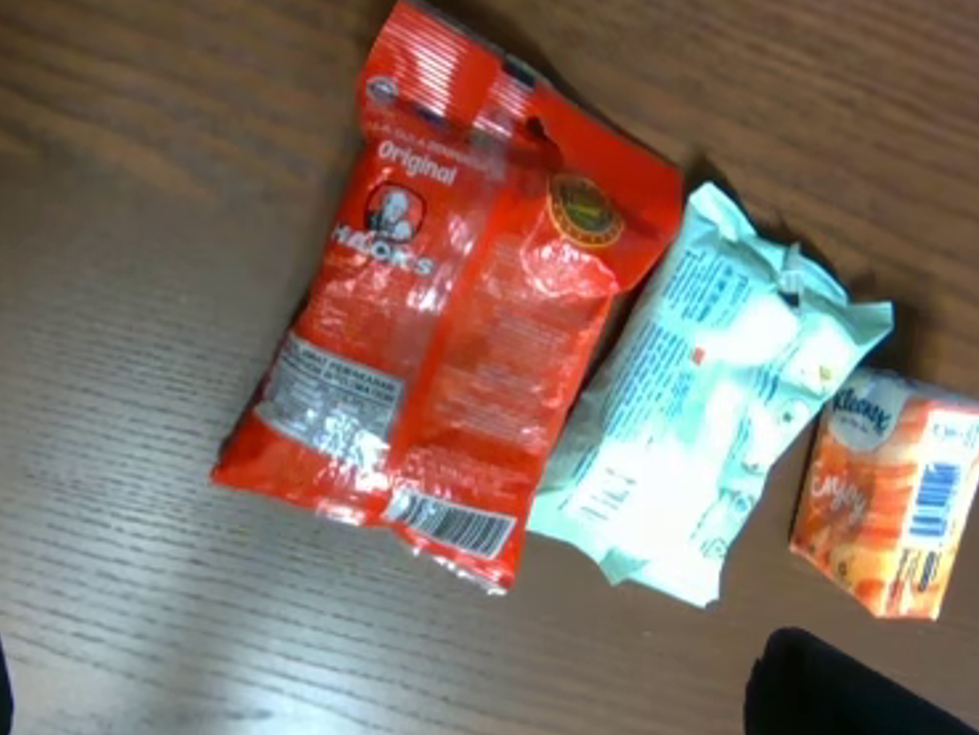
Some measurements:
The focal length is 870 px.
Trimming a strip off just one side edge, which side, left or right, would you crop to cut out the red snack packet at (444, 290) but keep the pale teal packet at (704, 409)? Answer: left
Which side of centre, left or right, is the only one the pale teal packet at (704, 409) is absent from? Answer: left
Sweeping your eyes across from the right edge, would the small orange box at (892, 502) be seen after or before the midpoint? Answer: before
